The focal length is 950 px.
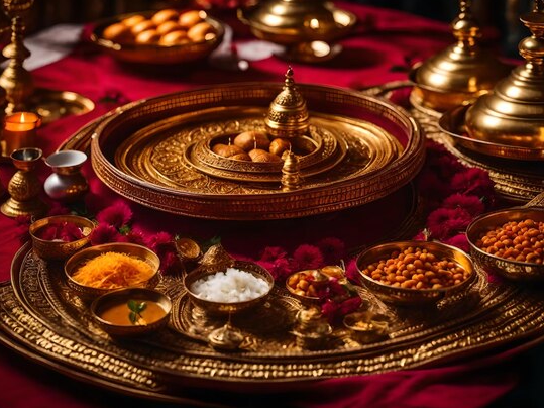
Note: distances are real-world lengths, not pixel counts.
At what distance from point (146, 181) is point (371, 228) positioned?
54 centimetres

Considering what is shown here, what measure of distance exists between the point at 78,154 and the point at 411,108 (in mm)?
1091

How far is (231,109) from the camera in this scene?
9.13ft

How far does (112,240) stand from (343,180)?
0.54 metres

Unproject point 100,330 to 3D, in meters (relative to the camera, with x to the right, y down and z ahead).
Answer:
(-0.33, 0.24, 1.84)

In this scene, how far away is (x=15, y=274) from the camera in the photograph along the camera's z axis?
6.68 ft

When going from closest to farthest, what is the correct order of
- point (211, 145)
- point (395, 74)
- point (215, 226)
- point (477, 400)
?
1. point (477, 400)
2. point (215, 226)
3. point (211, 145)
4. point (395, 74)

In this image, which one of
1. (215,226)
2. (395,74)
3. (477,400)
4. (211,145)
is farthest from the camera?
(395,74)

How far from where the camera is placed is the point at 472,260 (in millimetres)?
2059

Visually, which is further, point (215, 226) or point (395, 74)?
point (395, 74)

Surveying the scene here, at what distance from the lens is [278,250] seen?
6.74ft

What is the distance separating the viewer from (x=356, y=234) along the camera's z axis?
7.20ft

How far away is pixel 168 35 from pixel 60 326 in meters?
1.68

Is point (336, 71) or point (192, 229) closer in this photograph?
point (192, 229)

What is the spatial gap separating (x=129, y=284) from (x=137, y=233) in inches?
9.3

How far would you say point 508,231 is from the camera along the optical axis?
81.4 inches

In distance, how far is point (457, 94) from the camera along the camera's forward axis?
9.24 ft

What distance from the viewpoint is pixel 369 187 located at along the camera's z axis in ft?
7.13

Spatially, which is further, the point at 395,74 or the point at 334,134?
the point at 395,74

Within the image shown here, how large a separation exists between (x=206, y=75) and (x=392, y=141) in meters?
0.97

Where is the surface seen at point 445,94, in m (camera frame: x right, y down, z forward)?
(0.52, -0.33, 2.83)

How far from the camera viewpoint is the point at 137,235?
6.92 ft

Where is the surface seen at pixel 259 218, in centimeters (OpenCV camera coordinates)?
(-3, 3, 209)
